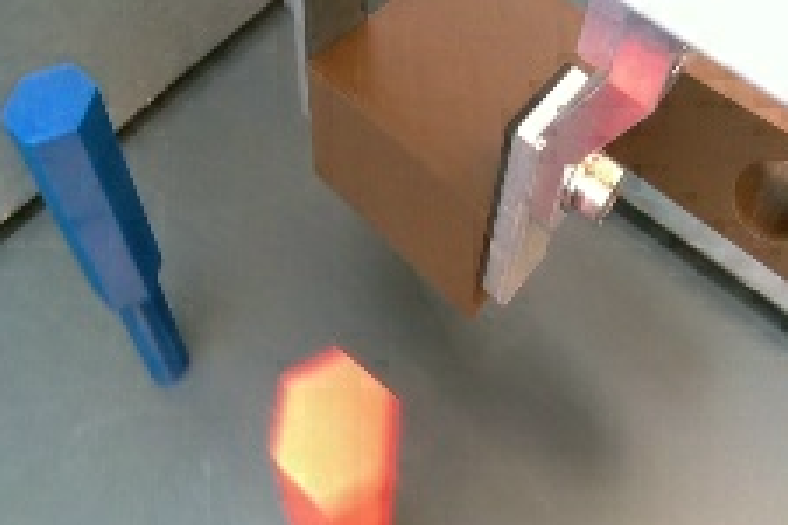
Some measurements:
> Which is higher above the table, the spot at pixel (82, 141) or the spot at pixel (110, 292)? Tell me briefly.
It's the spot at pixel (82, 141).
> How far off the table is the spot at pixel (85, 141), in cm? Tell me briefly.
It's 9.6 centimeters up.
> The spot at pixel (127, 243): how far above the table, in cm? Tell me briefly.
It's 6.6 centimeters up.
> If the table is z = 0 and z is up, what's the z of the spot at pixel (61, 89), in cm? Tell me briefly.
It's 10.0 centimeters up.
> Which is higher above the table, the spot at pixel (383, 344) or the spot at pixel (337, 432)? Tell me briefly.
The spot at pixel (337, 432) is higher.
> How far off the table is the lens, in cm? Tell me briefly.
It's 19.2 centimeters up.
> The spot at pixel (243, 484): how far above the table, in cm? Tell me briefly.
It's 0.0 centimeters up.
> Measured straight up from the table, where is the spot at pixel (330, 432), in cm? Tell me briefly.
Its height is 10.1 centimeters.
